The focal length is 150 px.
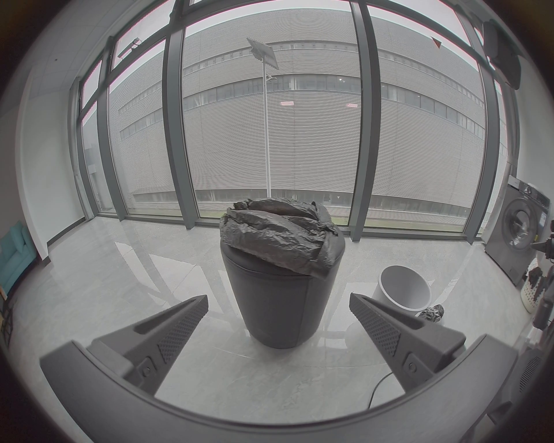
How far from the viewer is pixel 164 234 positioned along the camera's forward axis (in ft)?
3.92

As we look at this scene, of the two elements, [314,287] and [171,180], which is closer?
[314,287]

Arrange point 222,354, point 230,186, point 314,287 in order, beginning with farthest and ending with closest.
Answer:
point 230,186
point 222,354
point 314,287

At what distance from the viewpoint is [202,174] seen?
1180mm

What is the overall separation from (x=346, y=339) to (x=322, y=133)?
3.854 feet

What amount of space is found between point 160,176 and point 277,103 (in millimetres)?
1294

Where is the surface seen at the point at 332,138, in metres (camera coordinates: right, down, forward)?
(0.375, -0.576, 0.915)

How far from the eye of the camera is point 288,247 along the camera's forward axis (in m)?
0.26

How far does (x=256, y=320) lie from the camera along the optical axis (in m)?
0.38

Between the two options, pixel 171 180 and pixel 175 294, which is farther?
pixel 171 180

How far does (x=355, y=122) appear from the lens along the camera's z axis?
83.5 cm

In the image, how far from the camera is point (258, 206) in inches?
15.83

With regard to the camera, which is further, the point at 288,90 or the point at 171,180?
the point at 171,180

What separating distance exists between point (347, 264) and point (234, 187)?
1023mm

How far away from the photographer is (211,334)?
514mm

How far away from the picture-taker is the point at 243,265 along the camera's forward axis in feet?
0.97

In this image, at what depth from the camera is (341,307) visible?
2.053ft

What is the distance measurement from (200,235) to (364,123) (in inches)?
59.44

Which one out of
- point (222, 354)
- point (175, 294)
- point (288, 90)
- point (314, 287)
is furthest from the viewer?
point (288, 90)

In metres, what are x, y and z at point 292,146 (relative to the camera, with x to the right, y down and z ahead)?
(0.098, -0.533, 0.985)

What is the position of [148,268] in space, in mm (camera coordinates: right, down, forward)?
(-917, 329, 818)

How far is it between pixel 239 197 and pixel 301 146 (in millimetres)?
643

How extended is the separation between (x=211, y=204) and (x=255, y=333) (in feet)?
3.76
